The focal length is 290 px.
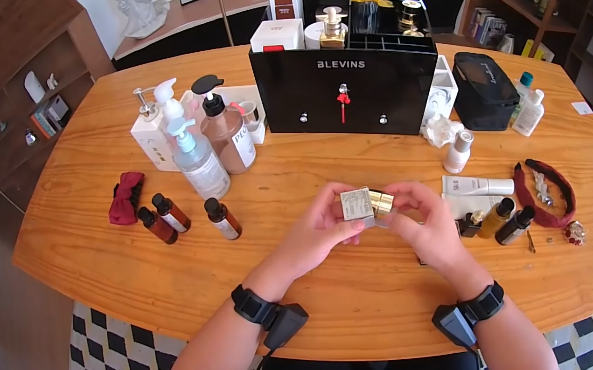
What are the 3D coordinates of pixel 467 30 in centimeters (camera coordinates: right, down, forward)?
(145.9, -140.6, 195.8)

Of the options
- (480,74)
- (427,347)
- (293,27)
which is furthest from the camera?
(480,74)

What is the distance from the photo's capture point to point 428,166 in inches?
19.28

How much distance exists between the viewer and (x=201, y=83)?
410 mm

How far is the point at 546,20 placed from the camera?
111.0cm

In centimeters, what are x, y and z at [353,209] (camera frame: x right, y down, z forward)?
(7.0, 3.0, 34.5)

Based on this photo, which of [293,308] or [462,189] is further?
[462,189]

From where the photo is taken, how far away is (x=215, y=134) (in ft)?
1.55

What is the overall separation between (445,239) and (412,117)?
339mm

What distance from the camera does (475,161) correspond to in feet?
1.58

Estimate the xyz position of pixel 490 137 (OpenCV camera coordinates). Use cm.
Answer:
(41.3, -10.4, 51.0)

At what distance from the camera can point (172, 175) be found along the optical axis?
1.897 ft

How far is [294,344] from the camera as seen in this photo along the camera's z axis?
0.37 metres

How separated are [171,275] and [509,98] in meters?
0.72

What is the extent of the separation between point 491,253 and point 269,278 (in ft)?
1.14

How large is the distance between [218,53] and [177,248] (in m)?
0.58

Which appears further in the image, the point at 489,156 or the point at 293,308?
the point at 489,156

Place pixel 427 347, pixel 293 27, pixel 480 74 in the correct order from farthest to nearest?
pixel 480 74 > pixel 293 27 > pixel 427 347

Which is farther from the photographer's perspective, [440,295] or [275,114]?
[275,114]

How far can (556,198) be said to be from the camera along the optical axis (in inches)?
15.47

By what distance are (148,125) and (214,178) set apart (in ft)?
0.57

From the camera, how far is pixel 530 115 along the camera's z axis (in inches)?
17.46

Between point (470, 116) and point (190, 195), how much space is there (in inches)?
23.55
